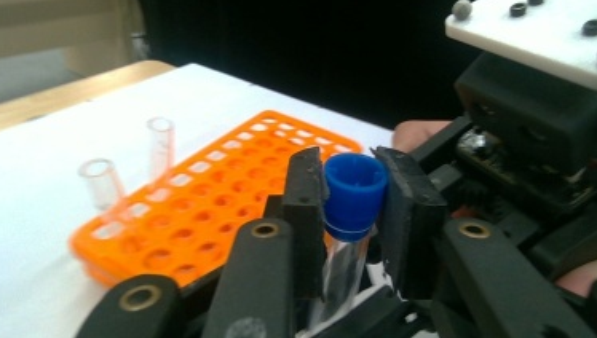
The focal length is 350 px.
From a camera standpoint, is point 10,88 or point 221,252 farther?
point 10,88

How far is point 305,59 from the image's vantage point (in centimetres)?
117.7

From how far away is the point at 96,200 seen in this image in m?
0.19

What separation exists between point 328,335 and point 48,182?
0.34m

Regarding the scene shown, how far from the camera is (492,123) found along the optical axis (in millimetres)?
113

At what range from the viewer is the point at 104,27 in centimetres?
162.7

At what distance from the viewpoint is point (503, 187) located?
0.12m

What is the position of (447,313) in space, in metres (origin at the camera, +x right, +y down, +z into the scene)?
(0.032, 0.031, 0.072)

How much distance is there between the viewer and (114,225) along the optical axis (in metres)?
0.23

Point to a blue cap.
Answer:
(355, 187)

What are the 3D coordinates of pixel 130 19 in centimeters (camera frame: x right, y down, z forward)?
(-77.9, -69.2, 163.7)

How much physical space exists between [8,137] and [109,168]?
0.29 m

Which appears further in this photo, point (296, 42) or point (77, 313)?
point (296, 42)

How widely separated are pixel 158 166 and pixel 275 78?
1096 millimetres

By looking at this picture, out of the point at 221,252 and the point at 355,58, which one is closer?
the point at 221,252

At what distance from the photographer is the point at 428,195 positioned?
7.9 cm

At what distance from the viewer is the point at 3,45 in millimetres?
1358

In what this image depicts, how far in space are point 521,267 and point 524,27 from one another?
6.8 centimetres
